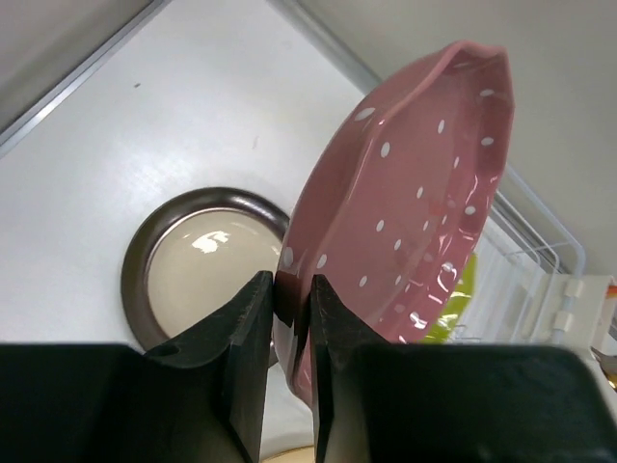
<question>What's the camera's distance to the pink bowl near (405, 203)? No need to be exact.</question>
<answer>Approx. 19cm</answer>
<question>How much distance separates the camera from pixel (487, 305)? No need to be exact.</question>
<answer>Approx. 65cm</answer>
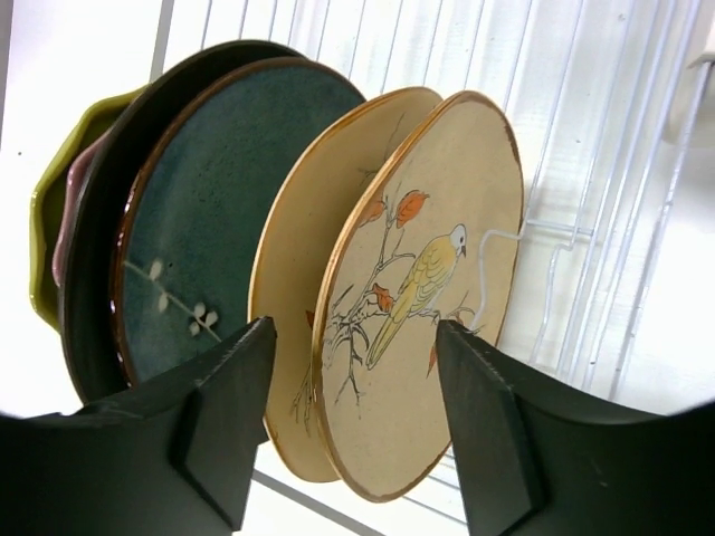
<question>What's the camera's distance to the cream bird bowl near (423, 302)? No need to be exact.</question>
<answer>Approx. 20cm</answer>
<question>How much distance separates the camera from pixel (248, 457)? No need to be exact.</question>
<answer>Approx. 12cm</answer>
